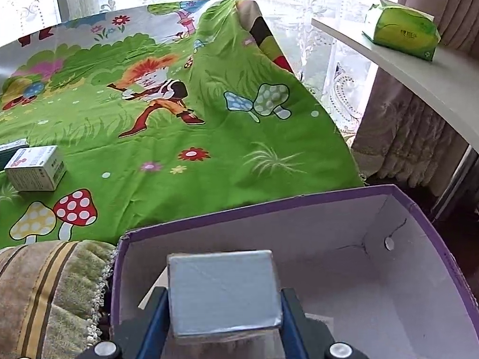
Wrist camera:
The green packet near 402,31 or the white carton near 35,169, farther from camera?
The green packet, by depth.
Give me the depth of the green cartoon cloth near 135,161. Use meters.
About 0.332 meters from the camera.
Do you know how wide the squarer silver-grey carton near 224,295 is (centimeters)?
Around 4.3 centimeters across.
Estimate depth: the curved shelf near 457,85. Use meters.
Maybe 0.329 meters.
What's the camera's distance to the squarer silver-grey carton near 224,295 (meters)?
It's 0.109 meters away.
